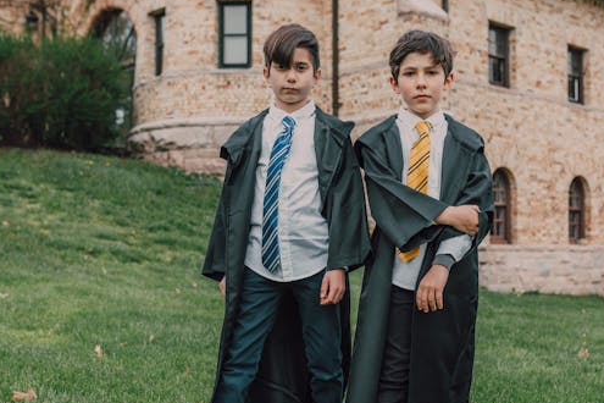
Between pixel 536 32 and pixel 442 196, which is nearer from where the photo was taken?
pixel 442 196

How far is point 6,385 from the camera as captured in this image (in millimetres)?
4411

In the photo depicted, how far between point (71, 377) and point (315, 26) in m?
13.3

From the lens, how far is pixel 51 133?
1779 centimetres

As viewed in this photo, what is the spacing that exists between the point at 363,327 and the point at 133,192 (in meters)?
12.2

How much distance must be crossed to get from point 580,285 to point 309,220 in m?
16.7

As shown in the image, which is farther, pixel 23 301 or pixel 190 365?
pixel 23 301

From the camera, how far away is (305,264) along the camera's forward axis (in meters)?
3.33

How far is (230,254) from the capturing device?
132 inches

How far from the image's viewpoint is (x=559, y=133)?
18.4 meters

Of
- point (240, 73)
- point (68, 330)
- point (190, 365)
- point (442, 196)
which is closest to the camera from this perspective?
point (442, 196)

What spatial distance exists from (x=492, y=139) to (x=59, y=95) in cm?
951

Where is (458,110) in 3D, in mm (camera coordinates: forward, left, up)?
(16045, -3211, 1865)

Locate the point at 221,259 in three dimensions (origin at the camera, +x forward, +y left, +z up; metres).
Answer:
(3.49, 0.36, -0.26)

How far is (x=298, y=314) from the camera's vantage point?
141 inches

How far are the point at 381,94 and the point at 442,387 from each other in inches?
504

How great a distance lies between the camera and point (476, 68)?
16791 millimetres

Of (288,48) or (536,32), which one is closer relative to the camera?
(288,48)

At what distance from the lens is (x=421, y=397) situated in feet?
10.3

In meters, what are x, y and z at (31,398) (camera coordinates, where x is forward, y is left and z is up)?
(4.19, 1.45, -1.06)

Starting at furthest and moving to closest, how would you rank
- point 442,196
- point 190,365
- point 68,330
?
point 68,330 > point 190,365 > point 442,196

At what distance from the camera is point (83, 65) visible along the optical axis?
17.7 meters

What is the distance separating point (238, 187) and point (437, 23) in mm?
12734
